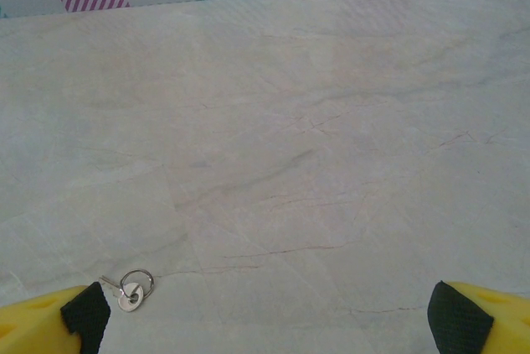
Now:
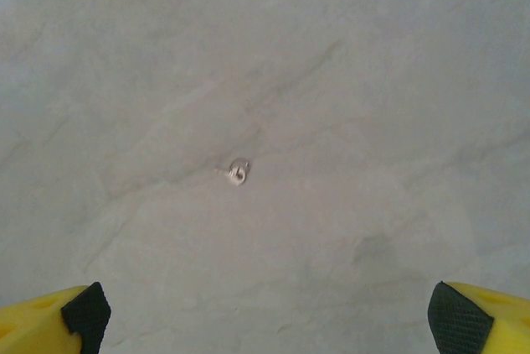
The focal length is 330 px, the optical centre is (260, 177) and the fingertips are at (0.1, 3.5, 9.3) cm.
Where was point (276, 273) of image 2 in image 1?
out of view
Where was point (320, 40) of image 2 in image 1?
[288, 145]
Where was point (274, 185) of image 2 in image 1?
[181, 324]
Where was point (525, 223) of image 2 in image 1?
out of view
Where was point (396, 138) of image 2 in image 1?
[375, 285]
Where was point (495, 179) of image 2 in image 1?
out of view
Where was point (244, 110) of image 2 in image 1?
[173, 205]
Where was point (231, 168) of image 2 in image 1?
[124, 283]
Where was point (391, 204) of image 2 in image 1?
out of view
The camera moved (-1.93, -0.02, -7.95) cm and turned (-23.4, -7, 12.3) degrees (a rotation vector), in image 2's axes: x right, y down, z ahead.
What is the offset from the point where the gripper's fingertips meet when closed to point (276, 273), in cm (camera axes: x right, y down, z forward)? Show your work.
In image 1: out of view, so can't triangulate
Depth by eye ~ 24.0 cm
Right of the camera = (x - centre x) * depth / focal length = (276 - 260) * 24.0 / 330 = 1.2 cm
Down from the camera = (y - centre y) * depth / focal length = (273 - 177) * 24.0 / 330 = 7.0 cm
Offset = (right, down, depth) - fingertips = (1.2, 7.0, 24.0) - (0.1, 3.5, 9.3) = (1.1, 3.5, 14.7) cm
If I closed now, would that point be between the fingertips? no
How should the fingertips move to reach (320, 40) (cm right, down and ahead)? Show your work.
In image 1: (288, 145)
Lens distortion: small
With the camera's turn undone = (288, 145) rotated by (23.4, 7, -12.3) degrees = (312, -18)
Shift in y = -18 - 40 = -58 px
Pixels from centre = -18 - 177 = -195 px
Depth = (focal length * move down - pixels from centre * move ahead) / shift = (330 * (-0.02) - (-195) * (-7.95)) / (-58) = (-6.6 - 1550.25) / (-58) = -1556.85 / (-58) = 26.8 cm
Right of the camera = (x - centre x) * depth / focal length = (320 - 260) * 26.8 / 330 = 4.9 cm
Down from the camera = (y - centre y) * depth / focal length = (40 - 177) * 26.8 / 330 = -11.1 cm
Offset = (right, down, depth) - fingertips = (4.9, -11.1, 26.8) - (0.1, 3.5, 9.3) = (4.8, -14.6, 17.5) cm
If I closed now, would that point be between the fingertips? no
